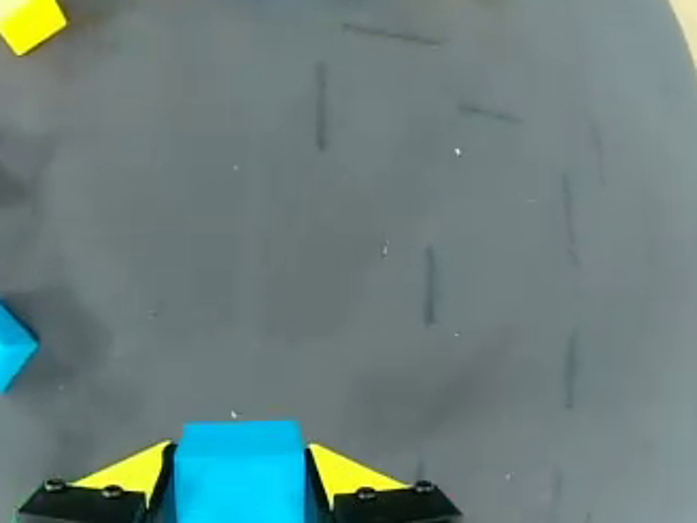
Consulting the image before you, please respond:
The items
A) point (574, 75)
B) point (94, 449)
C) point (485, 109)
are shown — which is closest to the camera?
point (94, 449)

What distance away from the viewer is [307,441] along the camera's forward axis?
0.168 metres

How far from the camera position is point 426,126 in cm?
20.0

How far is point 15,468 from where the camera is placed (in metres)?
0.135

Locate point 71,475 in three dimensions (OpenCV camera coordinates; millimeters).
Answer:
(-109, 88, 142)

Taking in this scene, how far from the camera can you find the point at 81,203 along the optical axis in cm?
15.9

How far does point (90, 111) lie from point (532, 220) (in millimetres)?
210

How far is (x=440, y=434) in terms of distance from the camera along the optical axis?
0.597ft

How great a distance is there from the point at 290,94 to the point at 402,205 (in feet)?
0.224

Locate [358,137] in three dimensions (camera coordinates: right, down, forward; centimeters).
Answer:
(0.5, -5.4, 19.1)

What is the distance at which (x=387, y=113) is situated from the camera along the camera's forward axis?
0.196 m

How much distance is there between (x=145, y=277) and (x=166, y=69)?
94 millimetres

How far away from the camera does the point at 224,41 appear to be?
184 mm

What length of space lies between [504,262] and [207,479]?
0.527ft

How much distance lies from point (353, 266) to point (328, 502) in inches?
4.56

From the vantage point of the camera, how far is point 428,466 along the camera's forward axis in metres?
0.179

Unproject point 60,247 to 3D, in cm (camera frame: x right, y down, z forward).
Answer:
(-11.5, -0.7, 15.4)

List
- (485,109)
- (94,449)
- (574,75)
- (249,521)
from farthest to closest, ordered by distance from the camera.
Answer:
(574,75)
(485,109)
(94,449)
(249,521)

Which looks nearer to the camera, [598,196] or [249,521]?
[249,521]

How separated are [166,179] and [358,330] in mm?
98

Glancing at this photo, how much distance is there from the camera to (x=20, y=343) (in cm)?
13.2

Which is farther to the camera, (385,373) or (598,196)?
(598,196)

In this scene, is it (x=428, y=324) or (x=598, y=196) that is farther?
(x=598, y=196)
